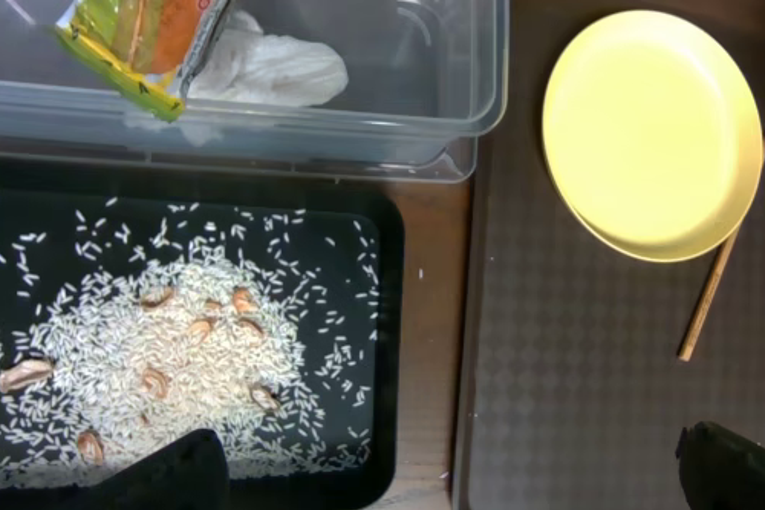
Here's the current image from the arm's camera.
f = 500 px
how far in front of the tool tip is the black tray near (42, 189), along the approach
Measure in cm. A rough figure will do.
21cm.
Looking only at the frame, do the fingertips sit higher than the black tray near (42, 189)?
No.
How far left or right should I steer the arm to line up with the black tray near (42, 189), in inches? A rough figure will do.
9in left.
